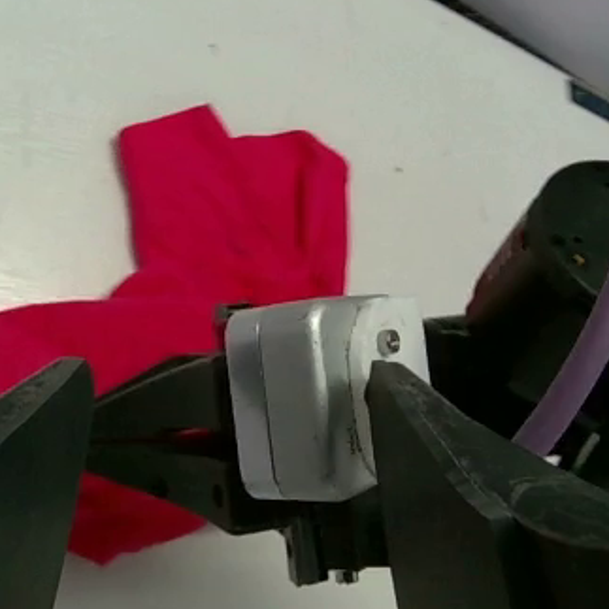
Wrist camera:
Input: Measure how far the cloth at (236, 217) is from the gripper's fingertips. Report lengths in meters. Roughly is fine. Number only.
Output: 0.43
